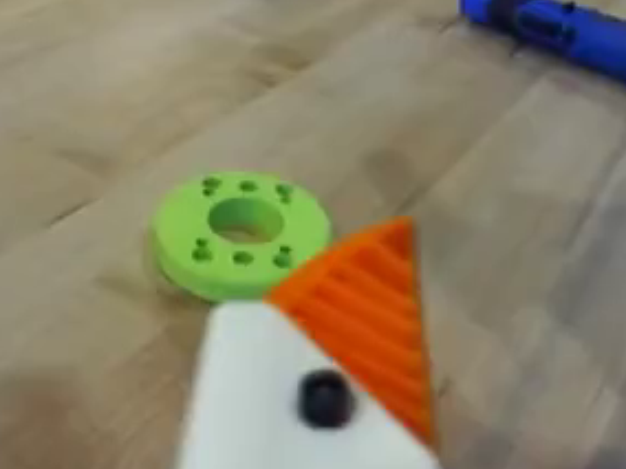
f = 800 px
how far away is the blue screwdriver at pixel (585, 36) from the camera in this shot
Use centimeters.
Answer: about 62.5 centimeters
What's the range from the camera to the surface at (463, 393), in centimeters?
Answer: about 36.5 centimeters
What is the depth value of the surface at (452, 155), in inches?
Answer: about 20.4 inches
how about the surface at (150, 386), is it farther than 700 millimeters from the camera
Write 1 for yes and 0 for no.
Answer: 0
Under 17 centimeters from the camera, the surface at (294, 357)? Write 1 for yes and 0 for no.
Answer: 1
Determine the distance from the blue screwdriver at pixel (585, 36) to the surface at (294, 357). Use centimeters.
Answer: about 58.1 centimeters
